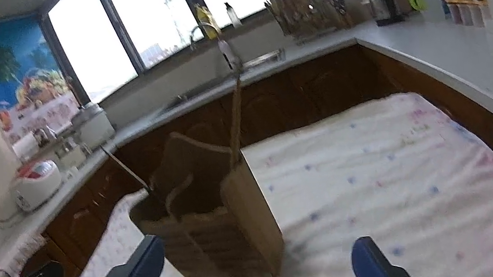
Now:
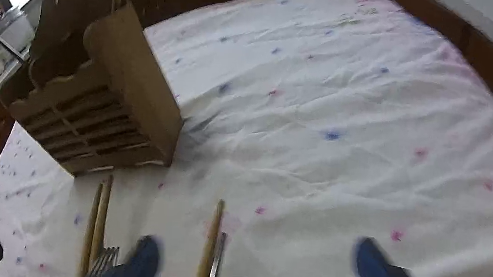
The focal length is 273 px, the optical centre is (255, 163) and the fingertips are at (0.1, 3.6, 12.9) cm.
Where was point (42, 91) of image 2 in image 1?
[179, 223]
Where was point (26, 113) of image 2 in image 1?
[159, 232]
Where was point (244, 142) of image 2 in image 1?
[334, 261]
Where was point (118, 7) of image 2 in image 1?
[237, 163]
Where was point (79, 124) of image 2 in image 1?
[205, 246]
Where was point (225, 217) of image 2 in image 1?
out of view
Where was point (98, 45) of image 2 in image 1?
[229, 197]
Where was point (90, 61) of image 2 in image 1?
[224, 208]
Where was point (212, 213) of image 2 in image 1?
out of view
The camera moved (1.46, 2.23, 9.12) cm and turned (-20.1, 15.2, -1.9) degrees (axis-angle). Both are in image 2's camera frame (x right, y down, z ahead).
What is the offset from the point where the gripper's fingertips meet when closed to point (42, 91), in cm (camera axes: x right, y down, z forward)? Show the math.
In image 1: (179, 223)
Lens distortion: too large to triangulate
Depth by eye ≈ 16.5 cm
Right of the camera ≈ -17.3 cm
Down from the camera ≈ -5.9 cm
Offset = (right, down, depth) - fingertips = (-17.3, -5.9, 16.5) - (0.1, 3.6, 12.9) = (-17.4, -9.5, 3.6) cm
If I closed now, would that point be between the fingertips? no
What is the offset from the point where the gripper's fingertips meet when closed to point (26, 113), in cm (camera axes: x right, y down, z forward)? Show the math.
In image 1: (159, 232)
Lens distortion: too large to triangulate
Depth by eye ≈ 18.3 cm
Right of the camera ≈ -21.4 cm
Down from the camera ≈ -4.7 cm
Offset = (right, down, depth) - fingertips = (-21.4, -4.7, 18.3) - (0.1, 3.6, 12.9) = (-21.5, -8.3, 5.4) cm
If I closed now, would that point be between the fingertips? no
